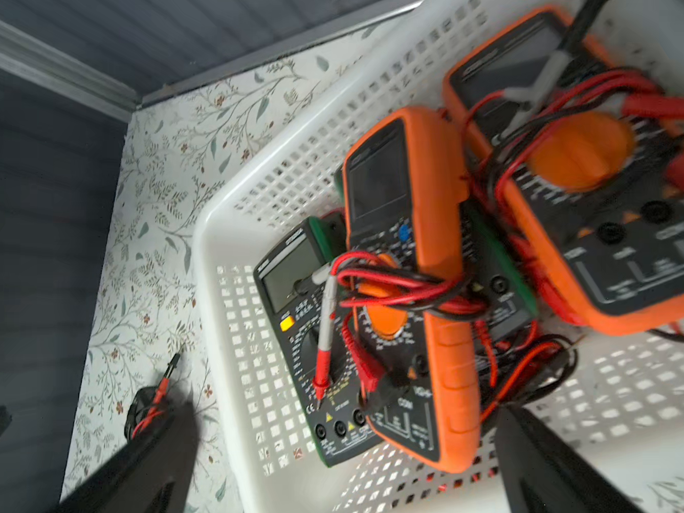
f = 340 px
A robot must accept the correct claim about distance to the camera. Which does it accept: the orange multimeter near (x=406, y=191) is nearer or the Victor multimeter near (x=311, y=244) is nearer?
The orange multimeter is nearer.
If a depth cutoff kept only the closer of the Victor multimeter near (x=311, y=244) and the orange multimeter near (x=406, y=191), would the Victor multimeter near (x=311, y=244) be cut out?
Yes.
